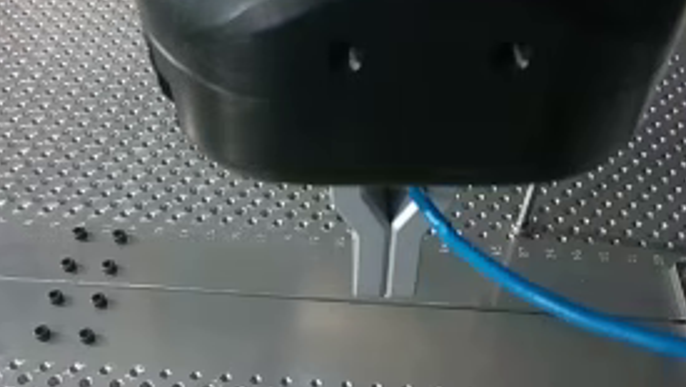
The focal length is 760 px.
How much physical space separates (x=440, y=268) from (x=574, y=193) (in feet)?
0.461

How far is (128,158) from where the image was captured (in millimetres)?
633

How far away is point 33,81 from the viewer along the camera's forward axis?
69.9 cm

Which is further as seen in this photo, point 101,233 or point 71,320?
point 101,233

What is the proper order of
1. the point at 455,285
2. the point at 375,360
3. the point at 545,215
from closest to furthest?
1. the point at 375,360
2. the point at 455,285
3. the point at 545,215

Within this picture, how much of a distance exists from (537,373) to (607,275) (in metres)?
0.107

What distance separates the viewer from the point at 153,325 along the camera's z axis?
51.8 cm

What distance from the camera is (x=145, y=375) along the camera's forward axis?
491 millimetres

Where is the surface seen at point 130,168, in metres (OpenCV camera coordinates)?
(-0.175, -0.020, 0.625)

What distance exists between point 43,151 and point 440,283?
0.348 metres

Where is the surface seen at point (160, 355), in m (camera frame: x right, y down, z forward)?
(-0.122, 0.109, 0.501)

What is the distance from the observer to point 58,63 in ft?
2.356

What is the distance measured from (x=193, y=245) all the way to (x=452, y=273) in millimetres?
196

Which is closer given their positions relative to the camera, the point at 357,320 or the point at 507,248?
the point at 357,320

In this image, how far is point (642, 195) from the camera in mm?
620

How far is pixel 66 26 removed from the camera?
29.94 inches

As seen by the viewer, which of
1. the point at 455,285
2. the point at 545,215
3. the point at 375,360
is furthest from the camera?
the point at 545,215

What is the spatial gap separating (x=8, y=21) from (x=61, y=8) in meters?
0.052

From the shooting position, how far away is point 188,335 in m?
0.513

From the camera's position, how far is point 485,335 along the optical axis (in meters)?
0.521

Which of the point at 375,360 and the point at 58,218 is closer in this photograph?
the point at 375,360

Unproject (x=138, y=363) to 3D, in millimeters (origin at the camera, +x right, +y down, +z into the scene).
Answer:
(-136, 113, 497)

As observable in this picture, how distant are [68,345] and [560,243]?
0.366m
